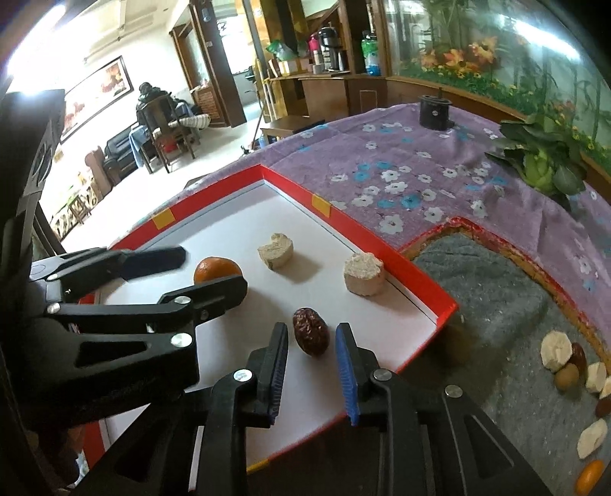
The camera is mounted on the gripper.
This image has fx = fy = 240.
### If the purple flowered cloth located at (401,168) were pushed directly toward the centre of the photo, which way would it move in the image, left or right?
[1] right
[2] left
[2] left

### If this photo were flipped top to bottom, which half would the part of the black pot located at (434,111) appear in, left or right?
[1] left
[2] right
[2] right

